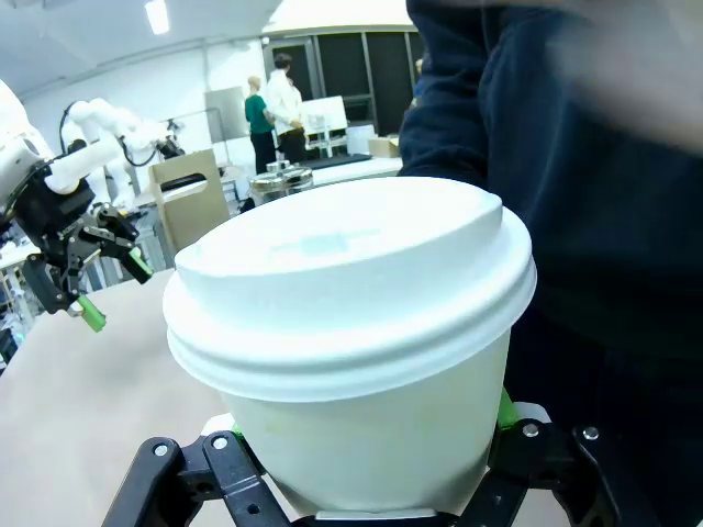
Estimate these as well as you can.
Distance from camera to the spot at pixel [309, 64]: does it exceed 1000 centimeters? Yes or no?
no
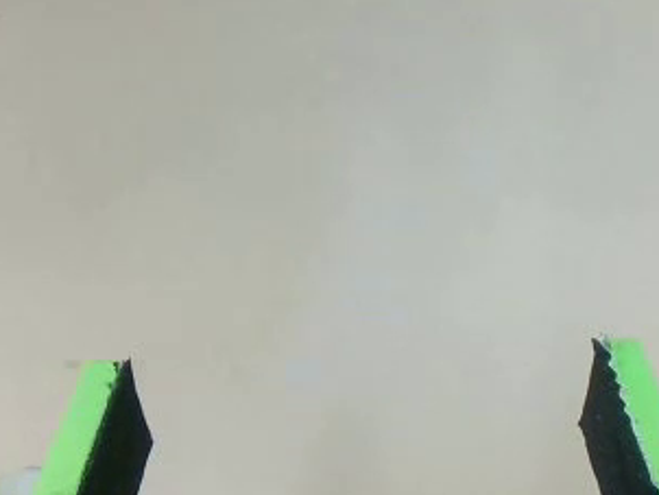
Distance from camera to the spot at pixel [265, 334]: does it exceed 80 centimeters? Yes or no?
no
